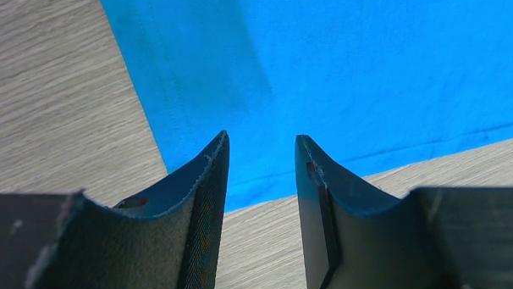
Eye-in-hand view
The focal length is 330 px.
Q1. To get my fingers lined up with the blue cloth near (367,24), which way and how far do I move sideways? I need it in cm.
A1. Right 5.6 cm

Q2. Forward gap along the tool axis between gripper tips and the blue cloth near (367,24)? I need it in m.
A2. Roughly 0.065 m

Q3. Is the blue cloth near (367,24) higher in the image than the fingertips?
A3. Yes

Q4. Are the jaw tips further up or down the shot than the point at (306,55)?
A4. Down

